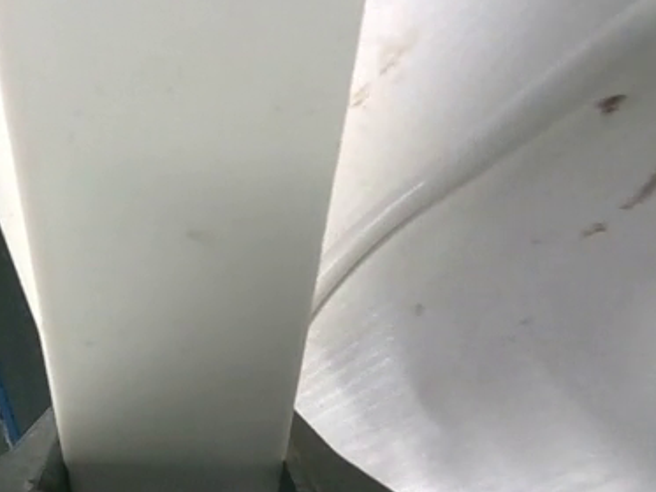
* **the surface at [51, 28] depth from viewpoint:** 0.061 m
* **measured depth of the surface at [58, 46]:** 0.062 m
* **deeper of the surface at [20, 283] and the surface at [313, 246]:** The surface at [20, 283]
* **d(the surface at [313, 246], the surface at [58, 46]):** 0.032 m
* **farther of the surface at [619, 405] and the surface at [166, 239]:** The surface at [619, 405]
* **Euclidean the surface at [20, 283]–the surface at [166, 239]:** 0.280 m
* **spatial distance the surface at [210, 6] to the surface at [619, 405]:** 0.128 m
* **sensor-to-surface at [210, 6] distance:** 0.062 m
